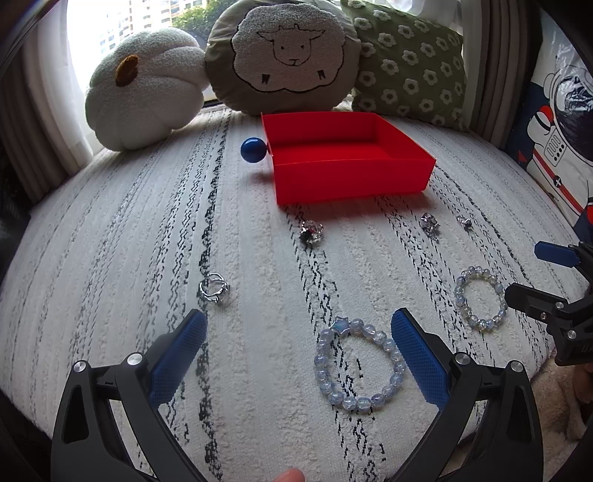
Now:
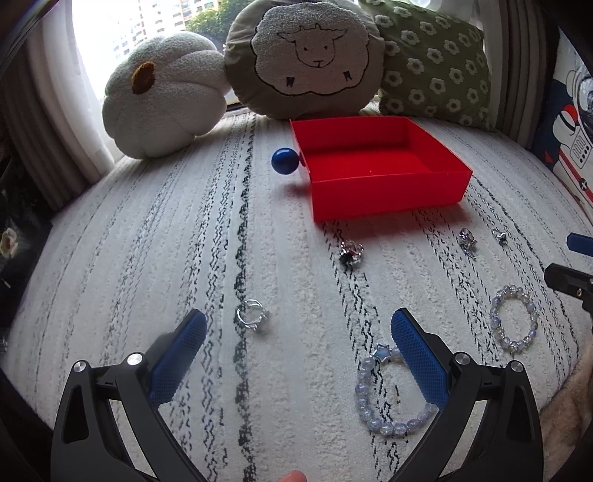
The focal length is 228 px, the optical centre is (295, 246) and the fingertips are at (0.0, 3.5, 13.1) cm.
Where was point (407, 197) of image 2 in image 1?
[368, 183]
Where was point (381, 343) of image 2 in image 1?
[340, 316]
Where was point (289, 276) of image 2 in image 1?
[250, 253]
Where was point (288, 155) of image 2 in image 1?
[256, 145]
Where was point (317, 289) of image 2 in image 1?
[276, 265]
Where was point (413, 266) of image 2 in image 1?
[373, 245]
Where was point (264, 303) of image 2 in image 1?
[226, 277]
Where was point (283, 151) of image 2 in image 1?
[251, 140]
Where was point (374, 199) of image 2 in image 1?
[335, 183]
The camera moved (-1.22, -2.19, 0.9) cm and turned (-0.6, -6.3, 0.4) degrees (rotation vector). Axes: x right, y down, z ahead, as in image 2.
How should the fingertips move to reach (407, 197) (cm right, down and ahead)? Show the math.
In image 1: (368, 183)
Lens distortion: large, but it mostly cancels out here
With the camera's turn undone = (368, 183) rotated by (0.6, 6.3, -0.4) degrees = (397, 177)
Disparity in y = 177 - 197 = -20 px
Pixels from centre = 177 - 246 = -69 px
Depth = (focal length · move down - pixels from centre · move ahead) / disparity = (228 · (-2.19) - (-69) · 0.9) / (-20) = (-499.32 - (-62.1)) / (-20) = -437.22 / (-20) = 21.9 cm
Right of the camera ≈ 11.9 cm
Down from the camera ≈ -5.2 cm
Offset = (right, down, depth) - fingertips = (11.9, -5.2, 21.9) - (0.0, 3.5, 13.1) = (11.9, -8.7, 8.8) cm
If I closed now, would that point be between the fingertips? no
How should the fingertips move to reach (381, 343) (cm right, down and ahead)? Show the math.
In image 1: (340, 316)
Lens distortion: too large to triangulate
Depth ≈ 15.3 cm
Right of the camera ≈ 6.5 cm
Down from the camera ≈ 7.4 cm
Offset = (right, down, depth) - fingertips = (6.5, 7.4, 15.3) - (0.0, 3.5, 13.1) = (6.5, 3.9, 2.2) cm
If I closed now, would that point be between the fingertips? no
